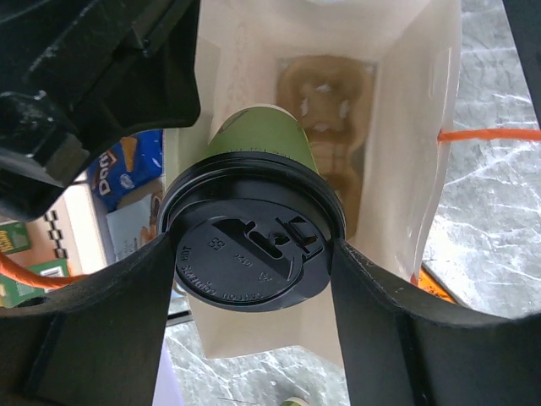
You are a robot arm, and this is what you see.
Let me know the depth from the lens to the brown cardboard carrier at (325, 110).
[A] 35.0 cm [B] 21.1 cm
[A]
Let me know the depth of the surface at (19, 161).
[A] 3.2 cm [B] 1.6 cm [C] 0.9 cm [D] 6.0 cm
[D]
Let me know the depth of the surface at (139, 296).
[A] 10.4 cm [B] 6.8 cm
[A]
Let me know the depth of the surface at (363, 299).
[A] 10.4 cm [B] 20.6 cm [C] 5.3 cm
[A]
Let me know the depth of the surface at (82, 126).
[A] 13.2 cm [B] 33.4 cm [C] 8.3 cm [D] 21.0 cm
[C]
